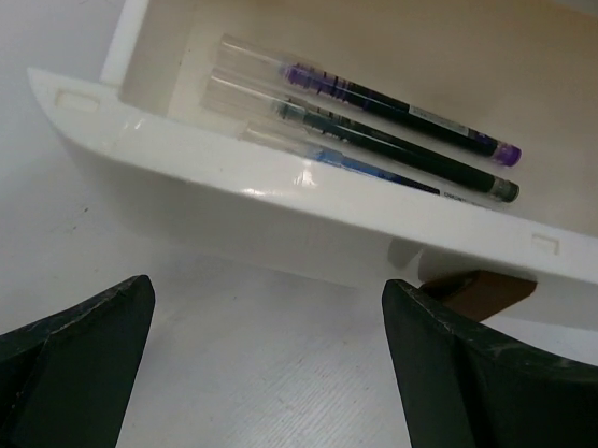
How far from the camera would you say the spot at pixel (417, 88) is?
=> The camera is 0.195 m from the spot at pixel (417, 88).
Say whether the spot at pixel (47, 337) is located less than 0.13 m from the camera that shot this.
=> yes
